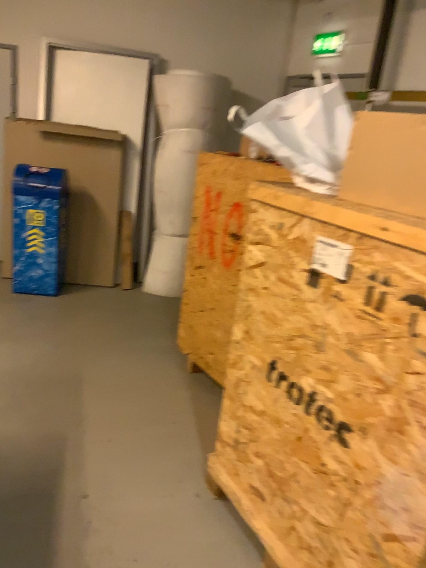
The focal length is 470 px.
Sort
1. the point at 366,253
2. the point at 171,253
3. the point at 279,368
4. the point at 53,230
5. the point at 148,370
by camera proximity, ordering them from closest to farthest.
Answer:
the point at 366,253
the point at 279,368
the point at 148,370
the point at 53,230
the point at 171,253

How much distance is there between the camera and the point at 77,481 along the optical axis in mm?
2059

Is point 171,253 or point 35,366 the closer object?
point 35,366

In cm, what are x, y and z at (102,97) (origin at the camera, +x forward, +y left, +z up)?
(436, 102, 166)

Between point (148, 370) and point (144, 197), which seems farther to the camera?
point (144, 197)

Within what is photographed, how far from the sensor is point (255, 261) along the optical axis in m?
1.74

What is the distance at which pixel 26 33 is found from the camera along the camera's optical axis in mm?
4262

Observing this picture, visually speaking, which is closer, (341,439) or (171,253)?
(341,439)

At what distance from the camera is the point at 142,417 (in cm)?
260

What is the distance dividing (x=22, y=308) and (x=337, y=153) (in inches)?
118

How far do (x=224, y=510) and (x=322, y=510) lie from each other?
2.13 feet

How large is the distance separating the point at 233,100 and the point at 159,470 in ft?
12.0

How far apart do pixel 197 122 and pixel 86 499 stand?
3145 mm

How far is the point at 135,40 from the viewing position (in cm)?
438

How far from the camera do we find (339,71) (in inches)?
159

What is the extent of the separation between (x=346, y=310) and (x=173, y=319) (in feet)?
8.89

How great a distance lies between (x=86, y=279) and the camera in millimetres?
4508

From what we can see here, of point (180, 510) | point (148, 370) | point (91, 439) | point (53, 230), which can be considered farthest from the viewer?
point (53, 230)

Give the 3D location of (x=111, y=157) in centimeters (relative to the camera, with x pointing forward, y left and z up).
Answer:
(430, 92, 109)

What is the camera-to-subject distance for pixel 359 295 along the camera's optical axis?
1.32 m

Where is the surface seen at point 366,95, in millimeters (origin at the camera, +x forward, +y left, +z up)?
(3736, -1218, 1444)

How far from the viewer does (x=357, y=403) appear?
4.42 feet

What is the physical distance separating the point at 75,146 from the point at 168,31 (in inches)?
55.4
